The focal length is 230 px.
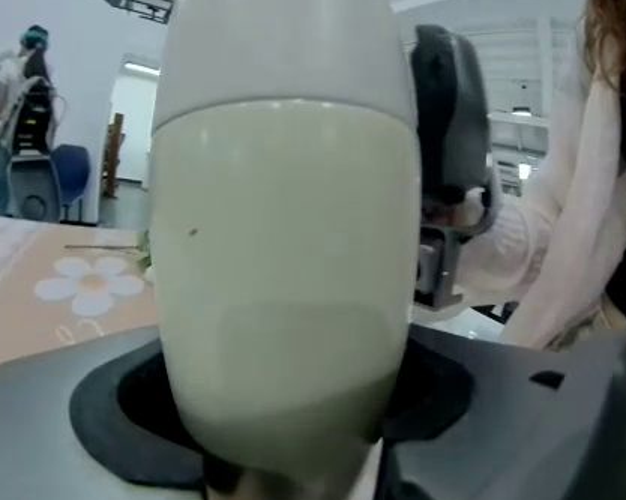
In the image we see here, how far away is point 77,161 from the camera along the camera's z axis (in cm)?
119.0

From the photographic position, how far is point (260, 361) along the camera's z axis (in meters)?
0.060

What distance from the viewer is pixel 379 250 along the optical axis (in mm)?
76

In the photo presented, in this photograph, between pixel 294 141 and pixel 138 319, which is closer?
pixel 294 141

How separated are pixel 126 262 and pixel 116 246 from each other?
0.213 ft

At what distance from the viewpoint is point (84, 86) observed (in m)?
1.013

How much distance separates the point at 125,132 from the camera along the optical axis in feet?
9.432

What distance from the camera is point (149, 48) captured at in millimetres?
1992

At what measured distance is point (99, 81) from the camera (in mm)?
1089

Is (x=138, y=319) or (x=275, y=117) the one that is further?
(x=138, y=319)

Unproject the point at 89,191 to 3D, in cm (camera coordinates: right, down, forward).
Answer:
(-200.8, -45.1, 141.2)

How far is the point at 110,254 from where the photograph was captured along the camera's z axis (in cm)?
35.2

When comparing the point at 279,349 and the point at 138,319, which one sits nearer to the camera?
the point at 279,349

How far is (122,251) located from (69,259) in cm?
10.9

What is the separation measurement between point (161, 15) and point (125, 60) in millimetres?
1040

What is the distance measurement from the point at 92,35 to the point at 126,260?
7.897ft

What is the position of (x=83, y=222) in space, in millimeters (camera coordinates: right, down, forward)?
(-2105, -158, 1463)

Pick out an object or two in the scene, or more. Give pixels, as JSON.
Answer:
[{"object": "bottle", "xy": [285, 216]}]
